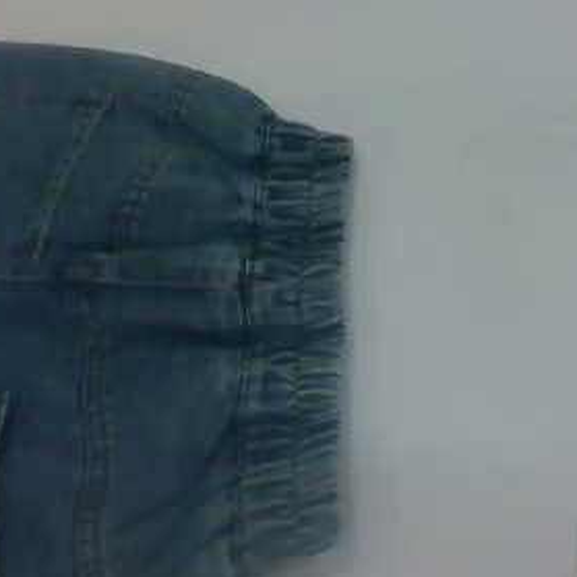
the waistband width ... 4.1 cm
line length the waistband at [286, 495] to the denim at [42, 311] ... 14.7 cm
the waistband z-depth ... 46.7 cm
